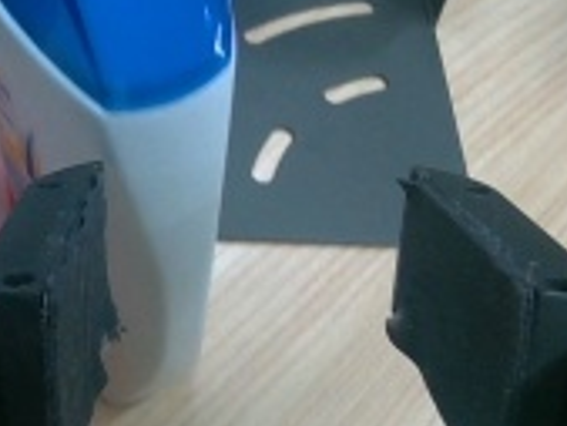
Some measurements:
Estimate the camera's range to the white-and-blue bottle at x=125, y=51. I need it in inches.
3.8 in

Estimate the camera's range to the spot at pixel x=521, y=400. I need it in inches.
3.2 in

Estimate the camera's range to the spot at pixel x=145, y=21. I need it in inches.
3.8 in

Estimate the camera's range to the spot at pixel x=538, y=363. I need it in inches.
3.1 in

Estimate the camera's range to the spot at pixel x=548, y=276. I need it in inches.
3.1 in

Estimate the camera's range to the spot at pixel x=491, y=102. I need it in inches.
11.1 in

